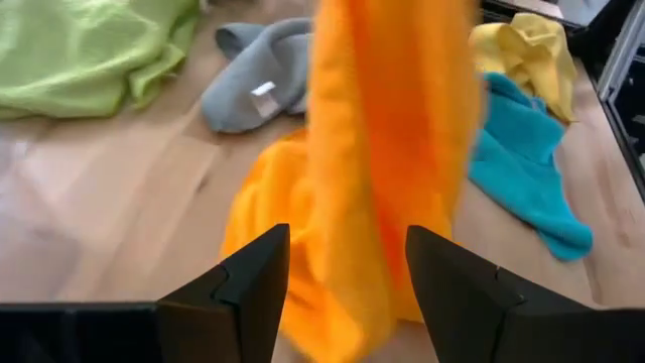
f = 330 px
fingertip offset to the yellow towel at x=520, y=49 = right: 24.4 cm, up: 7.6 cm, forward: 36.0 cm
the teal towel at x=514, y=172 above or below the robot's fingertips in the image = above
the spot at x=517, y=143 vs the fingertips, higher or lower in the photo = higher
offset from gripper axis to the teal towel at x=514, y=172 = right: 18.2 cm, down: 4.6 cm
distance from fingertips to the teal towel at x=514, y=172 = 28.8 cm
